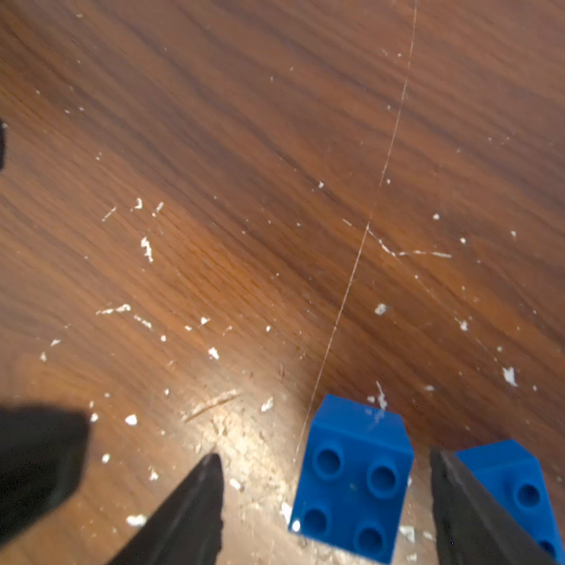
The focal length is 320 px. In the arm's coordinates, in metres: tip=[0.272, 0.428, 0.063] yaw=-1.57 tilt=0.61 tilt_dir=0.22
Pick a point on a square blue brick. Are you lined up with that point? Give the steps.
Square blue brick: at (354, 478)
Going straight down, the gripper lands at: (318, 473)
Offset right in the picture ≈ 0.011 m
Offset up in the picture ≈ -0.001 m
Picture right, in the arm's axes = (cos(yaw), sin(yaw)) = (cos(-1.57), sin(-1.57)) = (0.001, -1.000)
Picture up, in the arm's axes = (-sin(yaw), cos(yaw)) = (1.000, 0.001)
Move = offset right × picture right + offset up × picture up = 0.011 × (0.001, -1.000) + (-0.001) × (1.000, 0.001) = (-0.001, -0.011) m
New position = tip + move = (0.272, 0.428) + (-0.001, -0.011) = (0.271, 0.417) m
Distance to move = √((-0.001)² + (-0.011)²) = 0.011 m
Lined up (within 0.02 m)? 0.011 < 0.02, so yes
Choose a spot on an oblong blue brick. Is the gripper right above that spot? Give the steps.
Oblong blue brick: at (523, 488)
Going straight down, the gripper lands at: (318, 473)
Offset right in the picture ≈ 0.066 m
Offset up in the picture ≈ -0.008 m
Picture right, in the arm's axes = (cos(yaw), sin(yaw)) = (cos(-1.57), sin(-1.57)) = (0.001, -1.000)
Picture up, in the arm's axes = (-sin(yaw), cos(yaw)) = (1.000, 0.001)
Move = offset right × picture right + offset up × picture up = 0.066 × (0.001, -1.000) + (-0.008) × (1.000, 0.001) = (-0.008, -0.066) m
New position = tip + move = (0.272, 0.428) + (-0.008, -0.066) = (0.264, 0.362) m
Distance to move = √((-0.008)² + (-0.066)²) = 0.066 m
Lined up (within 0.02 m)? 0.066 ≥ 0.02, so no
